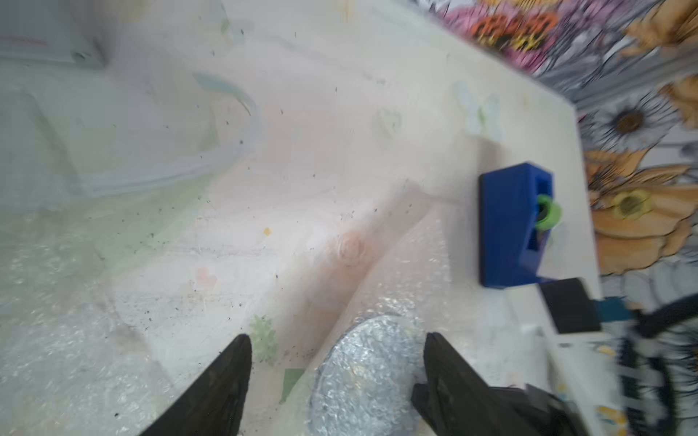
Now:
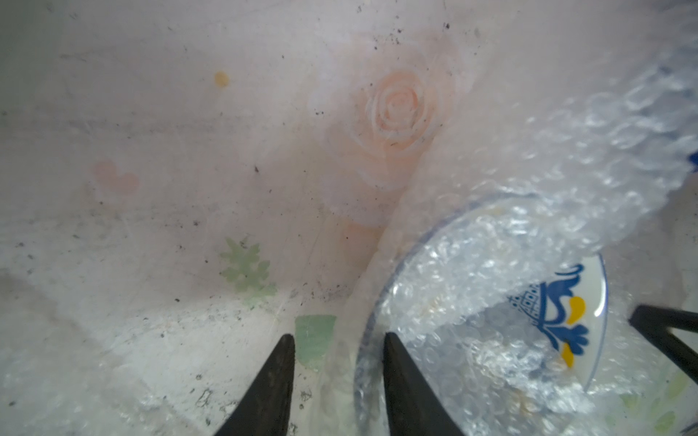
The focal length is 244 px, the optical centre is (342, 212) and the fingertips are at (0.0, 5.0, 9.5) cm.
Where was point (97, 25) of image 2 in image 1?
[217, 206]
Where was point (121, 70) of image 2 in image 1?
[222, 225]
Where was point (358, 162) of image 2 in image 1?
[329, 275]
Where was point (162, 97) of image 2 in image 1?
[238, 238]
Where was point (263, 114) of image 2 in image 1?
[284, 248]
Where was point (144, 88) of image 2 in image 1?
[231, 233]
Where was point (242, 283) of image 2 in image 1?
[258, 344]
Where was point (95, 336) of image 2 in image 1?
[168, 373]
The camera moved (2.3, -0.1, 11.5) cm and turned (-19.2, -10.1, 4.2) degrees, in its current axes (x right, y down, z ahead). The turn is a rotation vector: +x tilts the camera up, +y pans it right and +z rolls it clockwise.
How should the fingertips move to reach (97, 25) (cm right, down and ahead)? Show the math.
Same point in image 1: (217, 206)
Lens distortion: small
Without the rotation = (217, 206) rotated by (19.2, 10.1, -4.2) degrees = (259, 132)
Shift in x = 259 - 97 = 162 px
Pixels from centre = 259 - 342 = -83 px
Depth = (focal length · move right - pixels from centre · move ahead) / shift = (244 · 2.3 - (-83) · 11.5) / 162 = (561.2 - (-954.5)) / 162 = 1515.7 / 162 = 9.4 cm
Right of the camera ≈ -9.5 cm
Down from the camera ≈ -6.7 cm
From the fingertips = (right, down, depth) - fingertips = (-9.5, -6.7, 9.4) - (0.0, 5.0, 9.5) = (-9.5, -11.7, -0.1) cm
Is that point where the fingertips would close? no
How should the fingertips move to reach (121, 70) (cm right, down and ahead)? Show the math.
Same point in image 1: (222, 225)
Lens distortion: small
Without the rotation = (222, 225) rotated by (19.2, 10.1, -4.2) degrees = (267, 150)
Shift in x = 267 - 121 = 146 px
Pixels from centre = 267 - 342 = -75 px
Depth = (focal length · move right - pixels from centre · move ahead) / shift = (244 · 2.3 - (-75) · 11.5) / 146 = (561.2 - (-862.5)) / 146 = 1423.7 / 146 = 9.8 cm
Right of the camera ≈ -8.9 cm
Down from the camera ≈ -5.3 cm
From the fingertips = (right, down, depth) - fingertips = (-8.9, -5.3, 9.8) - (0.0, 5.0, 9.5) = (-8.9, -10.3, 0.3) cm
Is that point where the fingertips would close? no
